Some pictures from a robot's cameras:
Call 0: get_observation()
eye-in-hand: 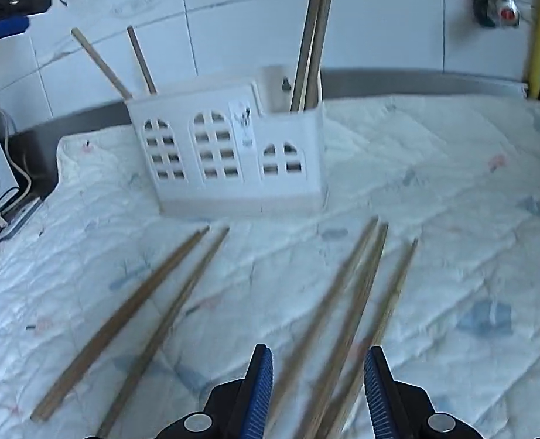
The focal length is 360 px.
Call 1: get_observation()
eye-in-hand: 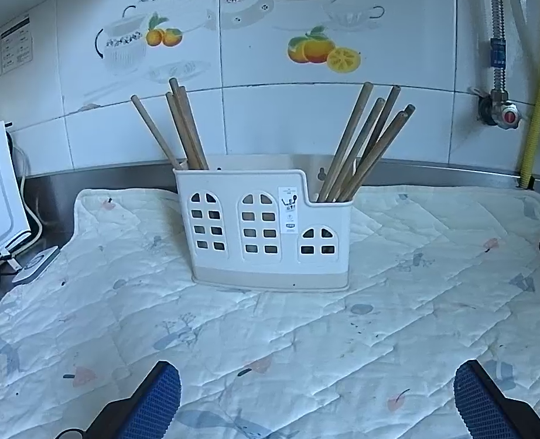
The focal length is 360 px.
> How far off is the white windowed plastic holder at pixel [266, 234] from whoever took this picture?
~39.1 centimetres
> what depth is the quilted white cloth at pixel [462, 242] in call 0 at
~29.2 centimetres
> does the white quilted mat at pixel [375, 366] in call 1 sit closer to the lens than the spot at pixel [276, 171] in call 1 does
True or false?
True
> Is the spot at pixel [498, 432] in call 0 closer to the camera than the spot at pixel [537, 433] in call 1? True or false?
False
